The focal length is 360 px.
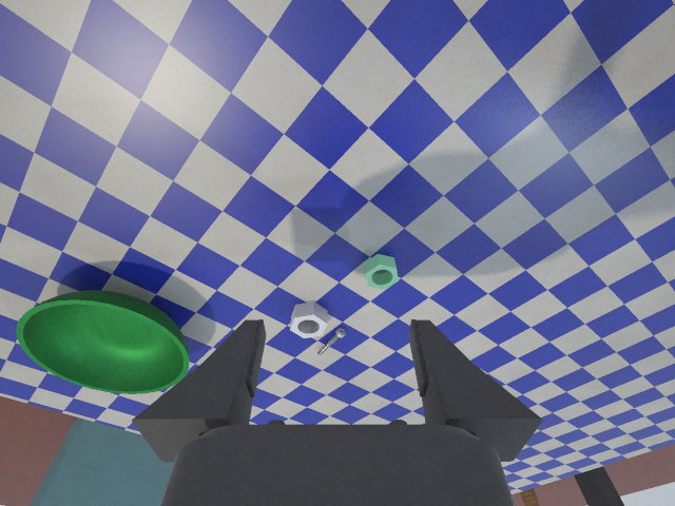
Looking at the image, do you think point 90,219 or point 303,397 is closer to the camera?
point 90,219

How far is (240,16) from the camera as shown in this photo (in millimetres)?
119

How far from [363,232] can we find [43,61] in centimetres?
13.8

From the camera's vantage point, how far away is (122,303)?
176 mm

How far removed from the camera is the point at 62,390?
0.261 meters

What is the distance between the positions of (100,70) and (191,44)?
3.5 cm

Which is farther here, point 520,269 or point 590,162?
point 520,269

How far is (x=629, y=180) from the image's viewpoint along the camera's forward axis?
163 mm

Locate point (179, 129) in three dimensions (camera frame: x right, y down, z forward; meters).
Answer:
(-0.062, -0.049, 0.142)

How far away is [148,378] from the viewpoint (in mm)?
225

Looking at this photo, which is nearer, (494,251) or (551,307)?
(494,251)

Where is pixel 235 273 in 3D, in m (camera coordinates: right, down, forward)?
(-0.054, 0.011, 0.192)

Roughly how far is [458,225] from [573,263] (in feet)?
0.240

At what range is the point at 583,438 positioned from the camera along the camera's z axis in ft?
1.110

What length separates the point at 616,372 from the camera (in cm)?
26.6

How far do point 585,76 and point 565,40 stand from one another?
17 millimetres

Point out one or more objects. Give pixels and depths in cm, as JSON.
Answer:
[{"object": "bolt", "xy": [339, 334], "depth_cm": 22.0}, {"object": "nut", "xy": [382, 277], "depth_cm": 19.3}, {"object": "bowl", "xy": [104, 342], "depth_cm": 22.0}]

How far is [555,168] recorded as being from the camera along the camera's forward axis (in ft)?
0.517
